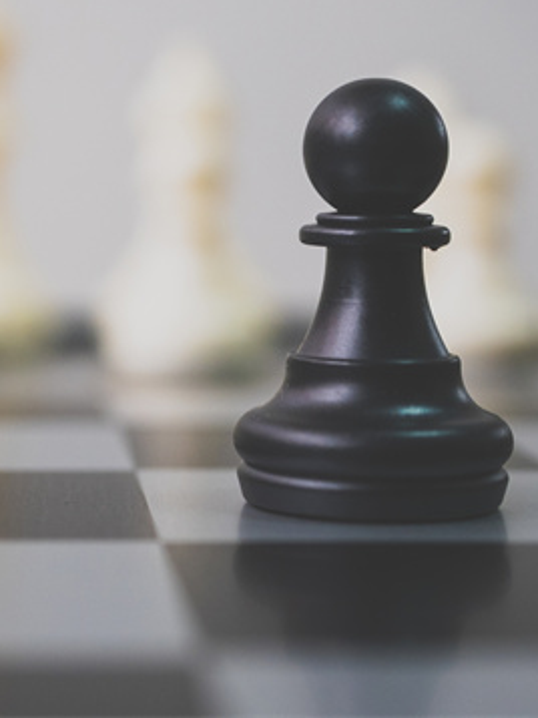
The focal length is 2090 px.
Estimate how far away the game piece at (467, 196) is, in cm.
39.7
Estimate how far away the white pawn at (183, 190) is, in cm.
39.2
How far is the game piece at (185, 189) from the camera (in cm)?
39.2
